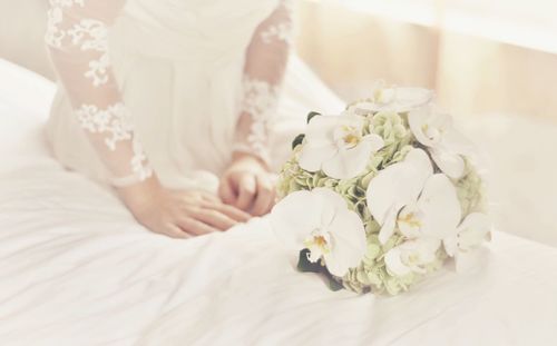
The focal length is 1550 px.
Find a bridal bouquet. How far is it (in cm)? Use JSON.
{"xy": [382, 195], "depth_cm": 159.6}
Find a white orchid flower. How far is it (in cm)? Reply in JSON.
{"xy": [321, 228], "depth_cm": 161.7}
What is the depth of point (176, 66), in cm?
215.2
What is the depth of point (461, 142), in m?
1.660
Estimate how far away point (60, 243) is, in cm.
176.9
